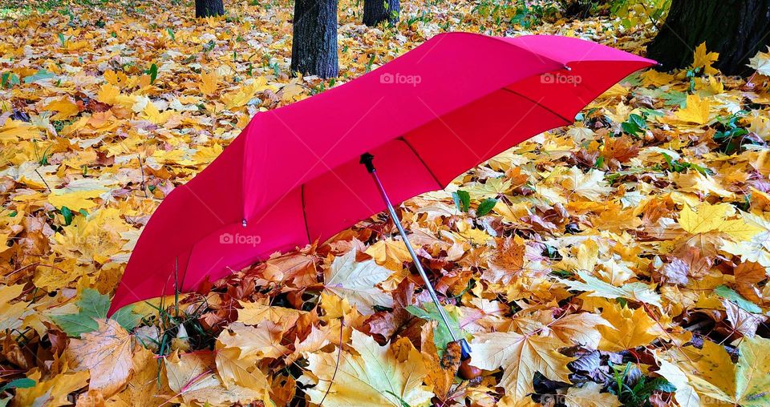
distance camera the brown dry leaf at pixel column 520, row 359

Around 0.728 metres.

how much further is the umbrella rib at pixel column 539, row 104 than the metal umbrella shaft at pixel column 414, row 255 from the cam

Around 0.160 metres.

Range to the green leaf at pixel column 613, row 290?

Around 0.827 metres.

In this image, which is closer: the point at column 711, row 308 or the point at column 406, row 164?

The point at column 711, row 308.

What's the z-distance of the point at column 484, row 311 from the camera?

Around 0.876 metres.

